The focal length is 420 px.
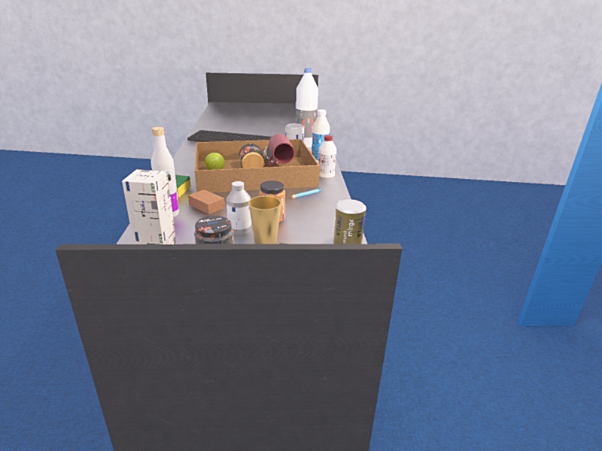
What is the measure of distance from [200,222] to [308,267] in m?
0.243

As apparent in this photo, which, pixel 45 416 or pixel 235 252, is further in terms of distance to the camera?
pixel 45 416

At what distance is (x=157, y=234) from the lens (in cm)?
96.7

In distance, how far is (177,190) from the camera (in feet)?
4.235

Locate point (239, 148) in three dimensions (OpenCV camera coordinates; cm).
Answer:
(-23.4, -29.4, 159.9)

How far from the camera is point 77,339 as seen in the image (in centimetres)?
197.0

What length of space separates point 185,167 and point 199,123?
2.021ft

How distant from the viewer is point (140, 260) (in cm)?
80.2

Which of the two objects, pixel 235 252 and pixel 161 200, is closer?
pixel 235 252

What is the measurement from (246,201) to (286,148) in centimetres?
48.6

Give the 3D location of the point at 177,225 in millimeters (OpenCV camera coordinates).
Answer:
(-336, -1, 1146)

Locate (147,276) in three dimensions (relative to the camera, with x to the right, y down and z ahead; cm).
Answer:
(-30.1, 10.1, 82.1)

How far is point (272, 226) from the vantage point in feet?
3.399

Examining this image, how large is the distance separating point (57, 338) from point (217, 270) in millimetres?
1572

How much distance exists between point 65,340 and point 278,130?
55.29 inches

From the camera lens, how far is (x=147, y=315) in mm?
866

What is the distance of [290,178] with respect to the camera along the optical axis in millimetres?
1377

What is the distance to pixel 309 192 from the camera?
1.347 meters

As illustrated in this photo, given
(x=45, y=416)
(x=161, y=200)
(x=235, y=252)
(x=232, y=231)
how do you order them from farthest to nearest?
1. (x=45, y=416)
2. (x=161, y=200)
3. (x=232, y=231)
4. (x=235, y=252)

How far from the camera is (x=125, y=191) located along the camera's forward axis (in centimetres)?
92.3

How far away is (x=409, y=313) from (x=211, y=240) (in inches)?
63.35

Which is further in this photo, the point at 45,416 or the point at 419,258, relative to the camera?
the point at 419,258

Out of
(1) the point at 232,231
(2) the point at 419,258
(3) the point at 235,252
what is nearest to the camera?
(3) the point at 235,252
